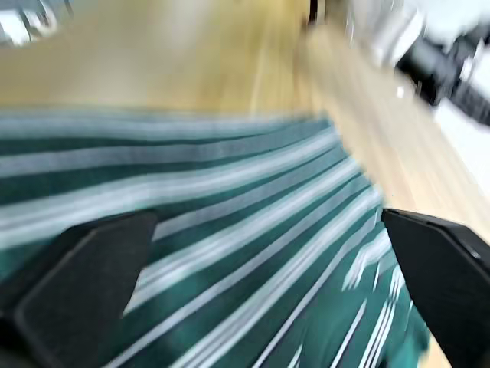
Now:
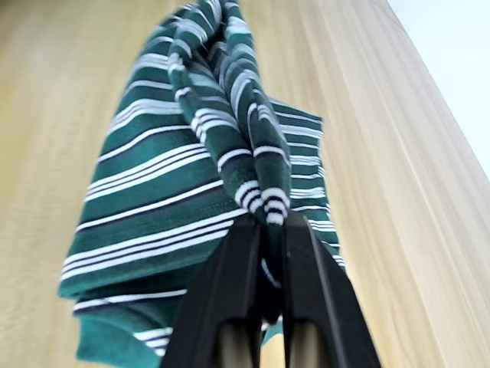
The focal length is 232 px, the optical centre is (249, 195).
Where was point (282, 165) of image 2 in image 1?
moved
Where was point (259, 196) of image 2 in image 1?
moved
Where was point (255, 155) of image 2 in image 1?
moved
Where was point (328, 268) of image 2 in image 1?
on the gripper
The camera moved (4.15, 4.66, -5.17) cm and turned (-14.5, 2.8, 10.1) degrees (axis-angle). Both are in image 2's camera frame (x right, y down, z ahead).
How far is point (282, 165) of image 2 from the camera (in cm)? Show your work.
In image 1: it moved, so can't triangulate
Depth by eye ≈ 8.5 cm
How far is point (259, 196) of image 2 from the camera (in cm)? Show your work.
In image 1: it moved, so can't triangulate
Depth by eye ≈ 8.4 cm
